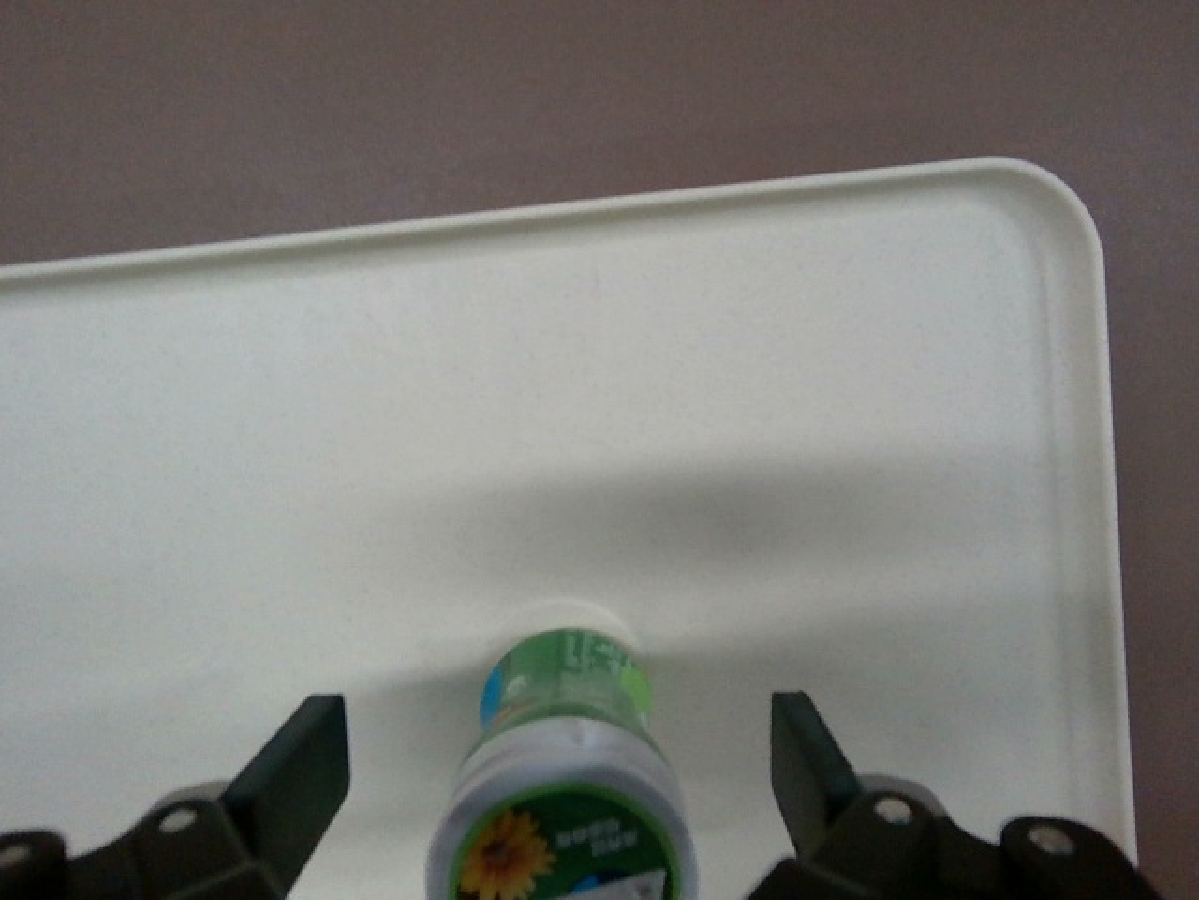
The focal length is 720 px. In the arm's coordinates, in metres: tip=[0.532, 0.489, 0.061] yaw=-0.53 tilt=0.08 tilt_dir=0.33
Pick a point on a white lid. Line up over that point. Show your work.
White lid: at (564, 790)
Where the gripper would land: (563, 699)
Offset right in the image ≈ 0.000 m
Offset up in the image ≈ -0.010 m
Image right, in the arm's axes = (cos(yaw), sin(yaw)) = (cos(-0.53), sin(-0.53)) = (0.863, -0.506)
Image up, in the arm's axes = (-sin(yaw), cos(yaw)) = (0.506, 0.863)
Move = offset right × image right + offset up × image up = 0.000 × (0.863, -0.506) + (-0.010) × (0.506, 0.863) = (-0.005, -0.009) m
New position = tip + move = (0.532, 0.489) + (-0.005, -0.009) = (0.527, 0.480) m
Distance to move = √((-0.005)² + (-0.009)²) = 0.010 m
Already lined up (within 0.02 m)? 0.010 < 0.02, so yes
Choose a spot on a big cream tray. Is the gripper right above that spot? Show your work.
Big cream tray: at (900, 375)
Where the gripper would land: (563, 699)
Offset right in the image ≈ 0.105 m
Offset up in the image ≈ 0.070 m
Image right, in the arm's axes = (cos(yaw), sin(yaw)) = (cos(-0.53), sin(-0.53)) = (0.863, -0.506)
Image up, in the arm's axes = (-sin(yaw), cos(yaw)) = (0.506, 0.863)
Move = offset right × image right + offset up × image up = 0.105 × (0.863, -0.506) + 0.070 × (0.506, 0.863) = (0.126, 0.007) m
New position = tip + move = (0.532, 0.489) + (0.126, 0.007) = (0.658, 0.496) m
Distance to move = √(0.126² + 0.007²) = 0.126 m
Lined up (within 0.02 m)? 0.126 ≥ 0.02, so no
